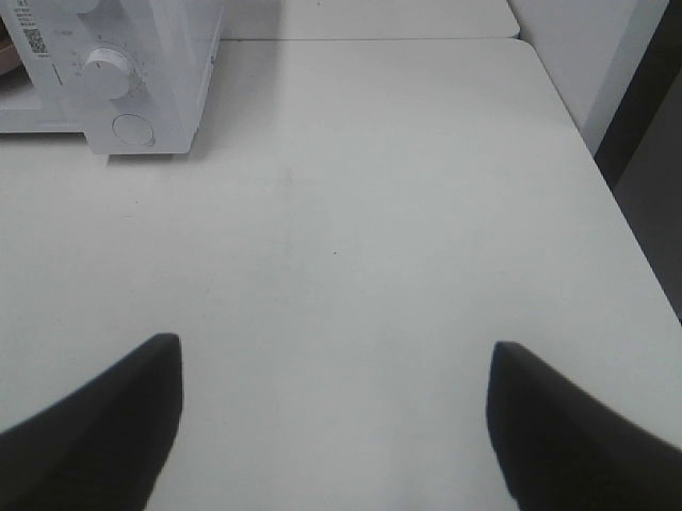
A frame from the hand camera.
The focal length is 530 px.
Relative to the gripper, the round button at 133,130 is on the left.
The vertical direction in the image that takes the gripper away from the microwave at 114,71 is down.
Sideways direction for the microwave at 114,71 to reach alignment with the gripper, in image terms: right.
